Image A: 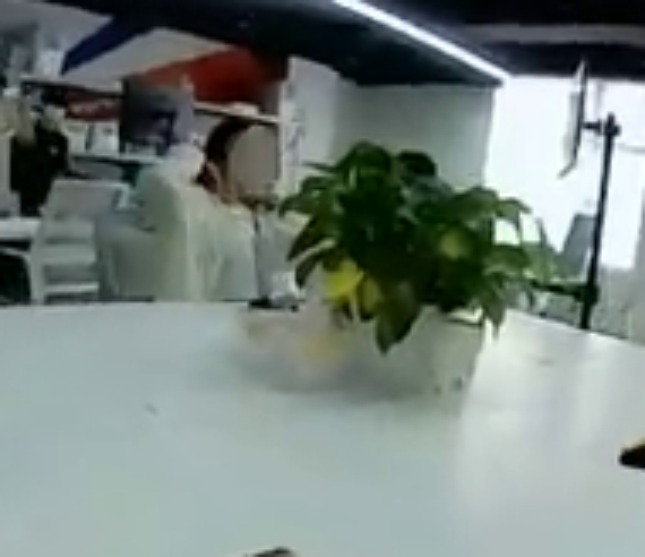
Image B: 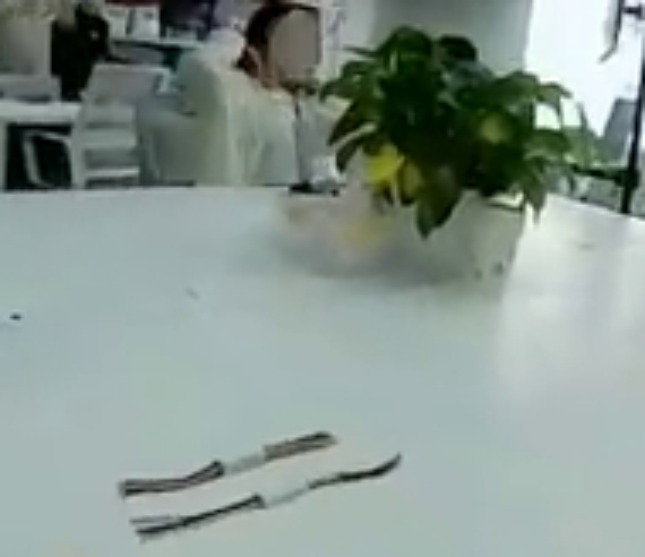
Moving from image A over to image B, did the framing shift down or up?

down

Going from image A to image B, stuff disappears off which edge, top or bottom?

top

